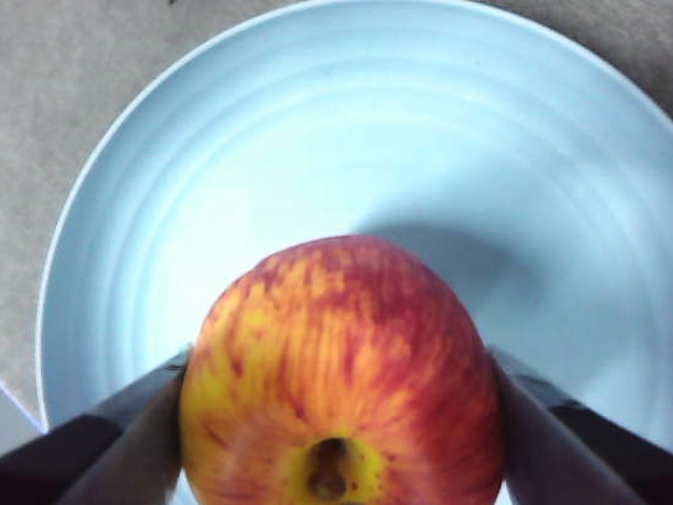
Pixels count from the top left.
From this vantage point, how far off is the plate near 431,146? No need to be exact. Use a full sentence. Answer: In camera coordinates, the plate near 431,146 has a depth of 16 cm.
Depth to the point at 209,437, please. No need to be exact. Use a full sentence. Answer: The point at 209,437 is at a depth of 10 cm.
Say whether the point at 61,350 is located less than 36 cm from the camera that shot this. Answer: Yes.
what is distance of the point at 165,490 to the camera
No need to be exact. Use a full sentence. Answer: In camera coordinates, the point at 165,490 has a depth of 11 cm.
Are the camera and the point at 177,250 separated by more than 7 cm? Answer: Yes.
